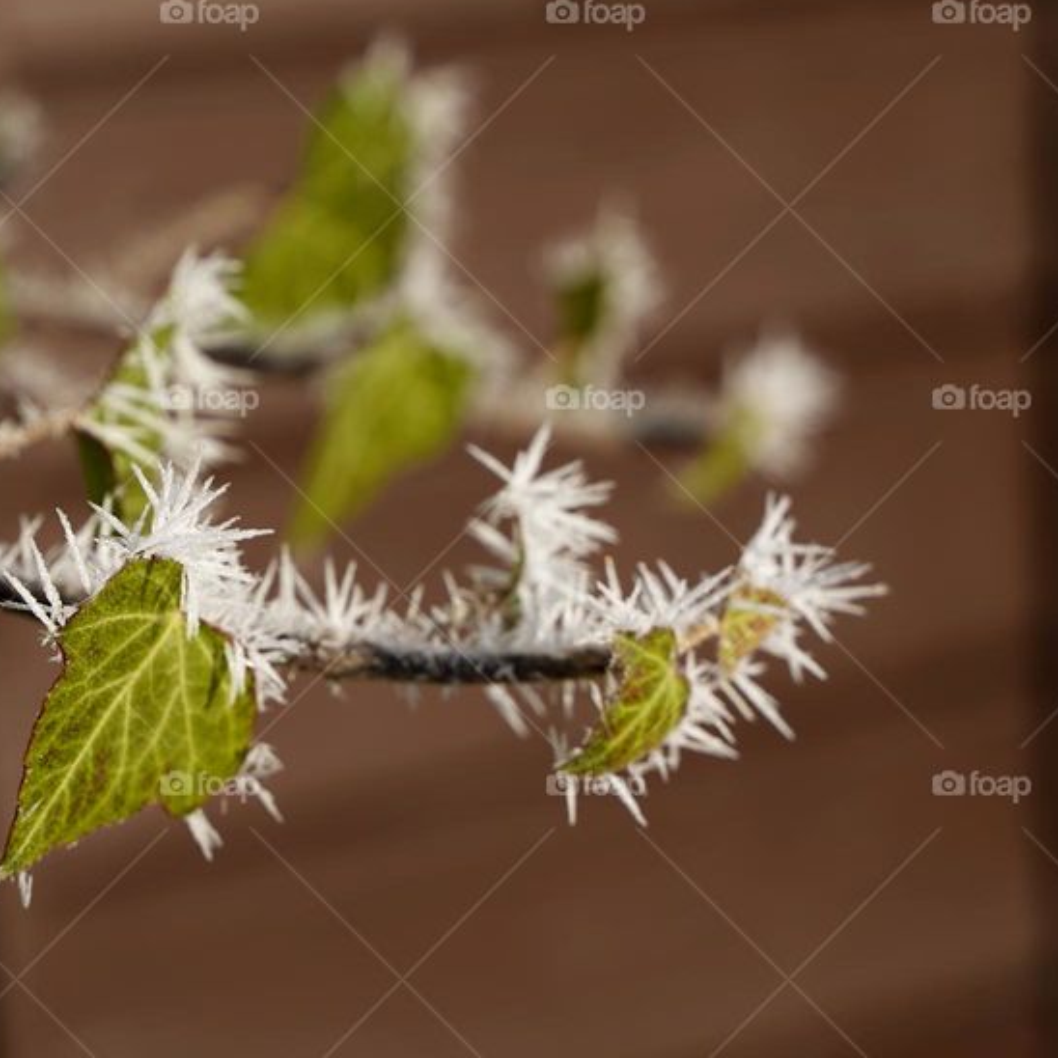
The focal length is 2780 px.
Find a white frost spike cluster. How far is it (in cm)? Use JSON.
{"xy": [192, 555], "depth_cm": 22.3}
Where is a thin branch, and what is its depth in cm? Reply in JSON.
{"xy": [0, 585], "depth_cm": 23.3}
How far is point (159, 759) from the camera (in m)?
0.23
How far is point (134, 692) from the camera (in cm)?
22.8
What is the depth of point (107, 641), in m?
0.22
